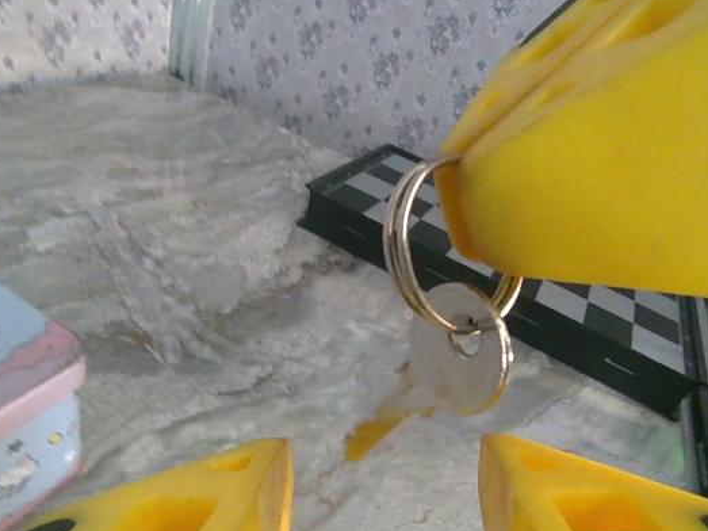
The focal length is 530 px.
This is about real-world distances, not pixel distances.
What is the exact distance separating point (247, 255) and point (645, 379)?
1.074 ft

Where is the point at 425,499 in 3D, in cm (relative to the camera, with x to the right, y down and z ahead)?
(4.0, 13.0, 29.3)

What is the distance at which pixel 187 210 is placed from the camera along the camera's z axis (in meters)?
0.459

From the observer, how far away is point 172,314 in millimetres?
353

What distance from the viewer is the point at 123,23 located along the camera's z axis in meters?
0.683

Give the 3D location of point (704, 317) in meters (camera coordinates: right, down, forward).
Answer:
(0.353, 0.053, 0.522)

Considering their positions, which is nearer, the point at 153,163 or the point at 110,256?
the point at 110,256

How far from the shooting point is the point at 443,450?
1.065 ft

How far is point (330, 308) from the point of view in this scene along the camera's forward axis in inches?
15.97

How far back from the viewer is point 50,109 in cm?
54.3

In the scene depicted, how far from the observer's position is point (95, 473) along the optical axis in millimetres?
253

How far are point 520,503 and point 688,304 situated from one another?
0.529m

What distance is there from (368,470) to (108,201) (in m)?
0.304

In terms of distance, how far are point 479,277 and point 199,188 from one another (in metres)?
0.266

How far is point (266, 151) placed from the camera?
1.989 feet

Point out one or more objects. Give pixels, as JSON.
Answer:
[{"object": "light key", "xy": [467, 371]}]

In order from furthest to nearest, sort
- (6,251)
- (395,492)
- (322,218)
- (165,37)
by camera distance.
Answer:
(165,37)
(322,218)
(6,251)
(395,492)

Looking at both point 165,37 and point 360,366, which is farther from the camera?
point 165,37
